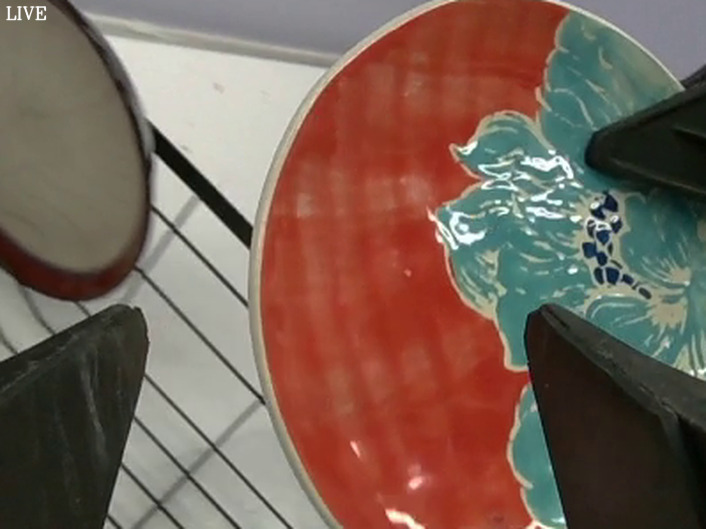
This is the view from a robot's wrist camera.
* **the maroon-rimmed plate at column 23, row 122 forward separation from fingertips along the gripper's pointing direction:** 0.219 metres
